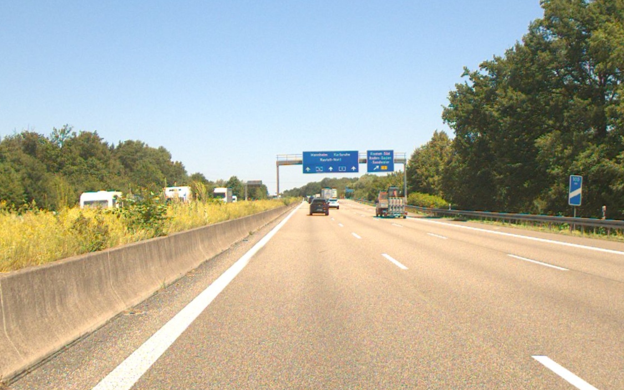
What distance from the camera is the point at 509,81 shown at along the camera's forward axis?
243ft

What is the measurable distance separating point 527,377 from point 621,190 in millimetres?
47509

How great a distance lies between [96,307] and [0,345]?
3319mm

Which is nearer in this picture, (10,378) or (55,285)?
(10,378)

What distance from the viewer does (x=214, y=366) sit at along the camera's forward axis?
833 cm

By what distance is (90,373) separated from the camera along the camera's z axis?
803 centimetres

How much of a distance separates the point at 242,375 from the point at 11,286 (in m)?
2.23

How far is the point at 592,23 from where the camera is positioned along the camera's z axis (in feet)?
219

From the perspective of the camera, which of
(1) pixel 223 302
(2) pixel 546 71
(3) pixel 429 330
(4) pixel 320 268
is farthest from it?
(2) pixel 546 71

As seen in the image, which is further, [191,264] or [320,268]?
[320,268]

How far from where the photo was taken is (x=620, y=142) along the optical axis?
57255 millimetres

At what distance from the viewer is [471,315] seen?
40.3 feet

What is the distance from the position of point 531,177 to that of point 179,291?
58125 millimetres

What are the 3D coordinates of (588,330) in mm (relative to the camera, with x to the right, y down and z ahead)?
(3366, 1575, 10862)

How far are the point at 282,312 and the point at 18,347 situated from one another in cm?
507

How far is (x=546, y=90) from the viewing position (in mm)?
73730

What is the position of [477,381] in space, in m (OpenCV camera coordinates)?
(1.42, 1.53, 7.65)

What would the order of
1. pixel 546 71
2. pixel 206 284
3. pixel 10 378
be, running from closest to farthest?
pixel 10 378, pixel 206 284, pixel 546 71

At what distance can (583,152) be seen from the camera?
5856 centimetres

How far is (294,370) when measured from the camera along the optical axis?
8.22 m

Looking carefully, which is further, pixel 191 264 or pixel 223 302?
pixel 191 264

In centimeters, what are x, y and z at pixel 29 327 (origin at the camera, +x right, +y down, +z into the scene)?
(-264, 118, 842)

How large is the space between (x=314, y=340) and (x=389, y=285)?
690cm
